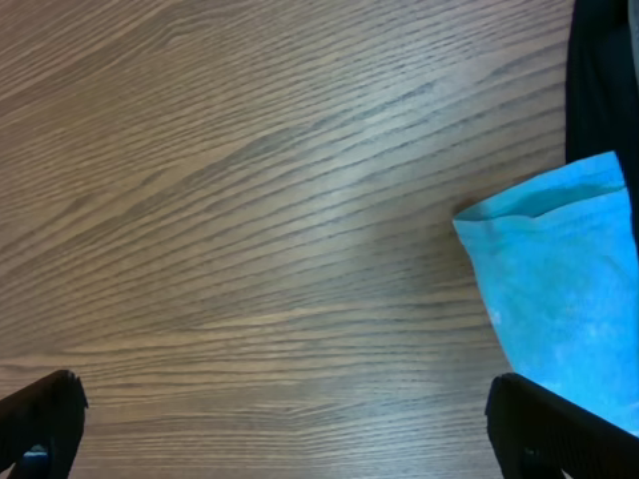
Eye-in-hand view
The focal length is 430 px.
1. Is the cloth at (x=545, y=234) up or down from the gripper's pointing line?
down
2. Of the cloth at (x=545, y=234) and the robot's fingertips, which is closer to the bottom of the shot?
the robot's fingertips
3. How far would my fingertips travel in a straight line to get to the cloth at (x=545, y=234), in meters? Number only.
0.204
